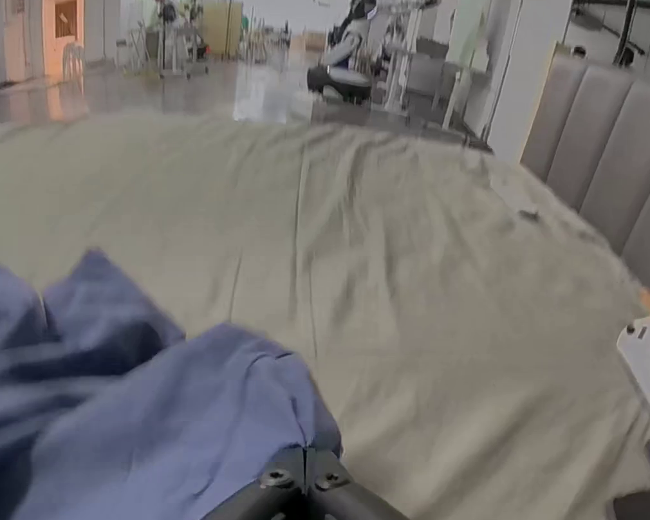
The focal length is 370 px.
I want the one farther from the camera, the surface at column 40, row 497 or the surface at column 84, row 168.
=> The surface at column 84, row 168 is deeper.
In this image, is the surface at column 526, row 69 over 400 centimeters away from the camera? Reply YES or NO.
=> NO
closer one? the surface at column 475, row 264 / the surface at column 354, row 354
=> I'd say the surface at column 354, row 354.
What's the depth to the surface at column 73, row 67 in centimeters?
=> Somewhere near 465.2 centimeters.
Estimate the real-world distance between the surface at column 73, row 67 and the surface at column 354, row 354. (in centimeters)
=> Roughly 692.5 centimeters in a straight line.
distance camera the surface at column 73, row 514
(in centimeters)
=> I'd estimate 13.0 centimeters.
